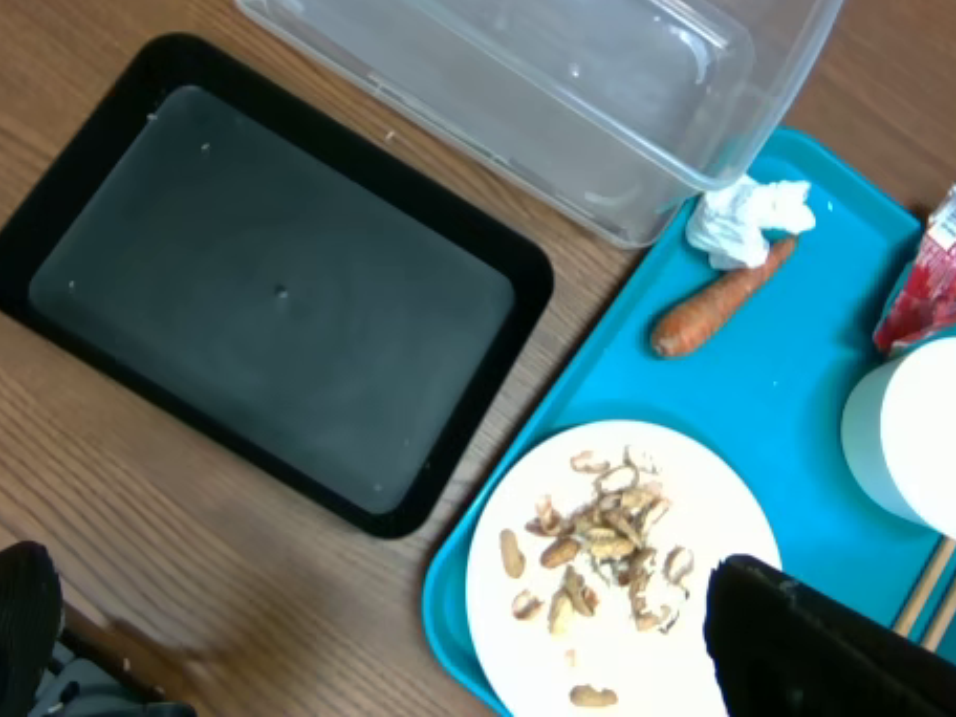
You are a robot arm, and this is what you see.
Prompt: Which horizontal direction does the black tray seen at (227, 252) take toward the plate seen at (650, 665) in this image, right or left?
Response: right

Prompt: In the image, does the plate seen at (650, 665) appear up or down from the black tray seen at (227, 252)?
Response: down

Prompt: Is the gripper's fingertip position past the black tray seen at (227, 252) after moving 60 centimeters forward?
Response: yes

